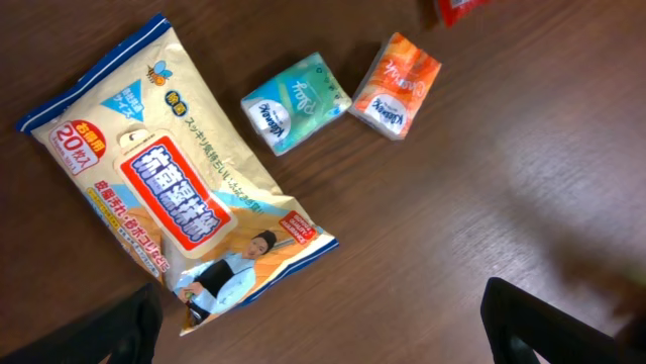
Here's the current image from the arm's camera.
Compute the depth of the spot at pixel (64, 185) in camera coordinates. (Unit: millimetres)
263 mm
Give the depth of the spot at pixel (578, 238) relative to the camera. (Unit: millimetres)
330 mm
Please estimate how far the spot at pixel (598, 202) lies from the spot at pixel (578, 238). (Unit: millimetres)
42 mm
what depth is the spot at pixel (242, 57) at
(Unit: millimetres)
281 mm
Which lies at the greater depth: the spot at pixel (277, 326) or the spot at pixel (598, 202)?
the spot at pixel (598, 202)
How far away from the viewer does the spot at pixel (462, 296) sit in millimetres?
313 mm
